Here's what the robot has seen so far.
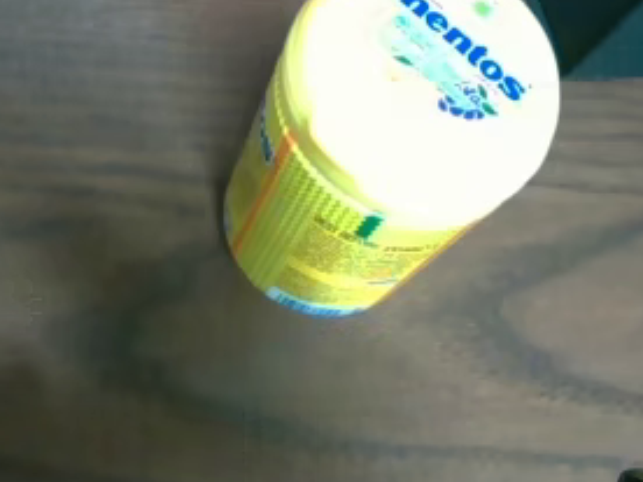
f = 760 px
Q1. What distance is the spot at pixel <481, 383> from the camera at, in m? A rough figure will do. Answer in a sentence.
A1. The photo places the spot at pixel <481, 383> at a depth of 0.23 m.

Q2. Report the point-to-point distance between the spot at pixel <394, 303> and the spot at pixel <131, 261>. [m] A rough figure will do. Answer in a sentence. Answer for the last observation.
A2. The actual distance between the spot at pixel <394, 303> and the spot at pixel <131, 261> is close to 0.08 m.

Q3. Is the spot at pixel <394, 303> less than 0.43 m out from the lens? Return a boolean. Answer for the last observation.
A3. True

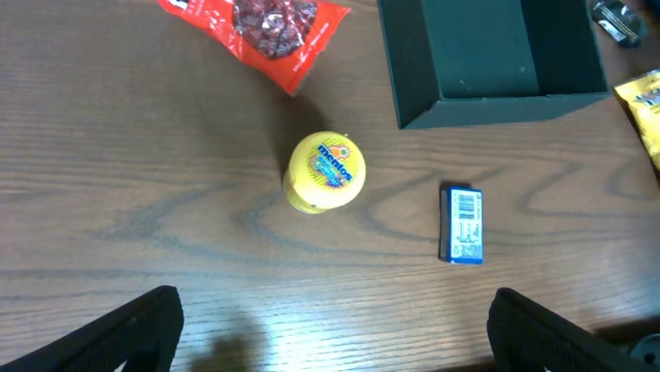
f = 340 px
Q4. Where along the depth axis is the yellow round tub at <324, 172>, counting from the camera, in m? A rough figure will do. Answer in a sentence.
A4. Seen from the camera, the yellow round tub at <324, 172> lies at a depth of 0.24 m.

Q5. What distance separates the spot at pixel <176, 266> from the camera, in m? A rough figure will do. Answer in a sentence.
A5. The spot at pixel <176, 266> has a depth from the camera of 0.29 m.

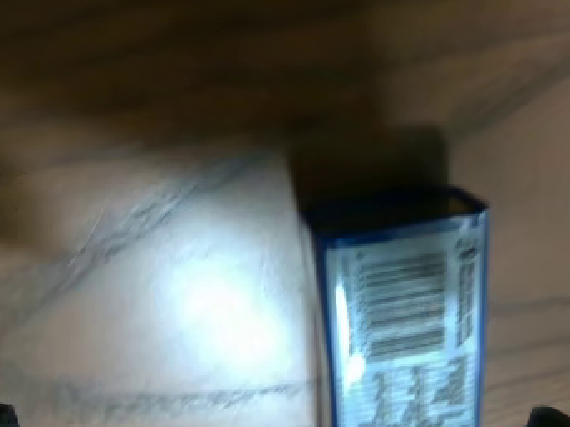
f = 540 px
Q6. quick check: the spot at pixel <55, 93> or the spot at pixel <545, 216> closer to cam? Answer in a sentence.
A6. Of the spot at pixel <55, 93> and the spot at pixel <545, 216>, nearest the camera position is the spot at pixel <55, 93>.

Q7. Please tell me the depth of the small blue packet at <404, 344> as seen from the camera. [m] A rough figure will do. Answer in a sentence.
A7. From the look of it, the small blue packet at <404, 344> is 0.12 m from the camera.

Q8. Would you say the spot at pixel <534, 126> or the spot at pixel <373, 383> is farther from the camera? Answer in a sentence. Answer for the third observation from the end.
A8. As for the spot at pixel <534, 126> and the spot at pixel <373, 383>, the farther away is the spot at pixel <373, 383>.

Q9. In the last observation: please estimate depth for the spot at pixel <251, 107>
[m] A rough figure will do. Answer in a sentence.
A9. From where the picture was taken, the spot at pixel <251, 107> is about 0.12 m away.

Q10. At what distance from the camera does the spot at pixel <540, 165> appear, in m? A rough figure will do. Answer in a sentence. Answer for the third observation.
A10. Relative to the camera, the spot at pixel <540, 165> sits at a depth of 0.14 m.

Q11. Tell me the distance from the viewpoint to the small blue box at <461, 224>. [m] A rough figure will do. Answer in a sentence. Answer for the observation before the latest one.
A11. The small blue box at <461, 224> lies at roughly 0.33 m from the camera.

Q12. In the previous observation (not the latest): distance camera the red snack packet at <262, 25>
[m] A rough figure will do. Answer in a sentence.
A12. The camera depth at the red snack packet at <262, 25> is 0.31 m.

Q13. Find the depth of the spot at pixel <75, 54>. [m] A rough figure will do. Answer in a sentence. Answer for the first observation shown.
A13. Seen from the camera, the spot at pixel <75, 54> lies at a depth of 0.23 m.

